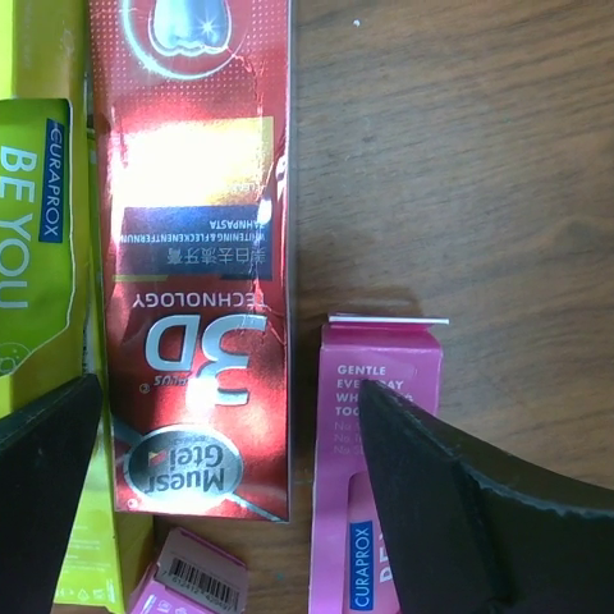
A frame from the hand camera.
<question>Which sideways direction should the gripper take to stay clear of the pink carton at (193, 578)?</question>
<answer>right</answer>
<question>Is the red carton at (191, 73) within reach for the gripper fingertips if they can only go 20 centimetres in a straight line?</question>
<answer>yes</answer>
